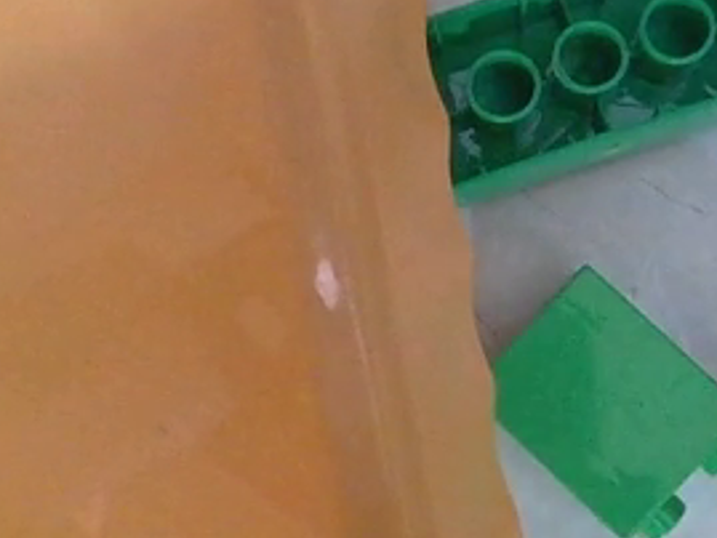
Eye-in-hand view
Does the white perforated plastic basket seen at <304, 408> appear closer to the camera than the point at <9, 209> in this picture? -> I can't tell, because I don't see any white perforated plastic basket.
What is the depth separation between the point at <259, 360> and the point at <521, 446>, the farther of the two? A rough figure will do. -> 5 cm
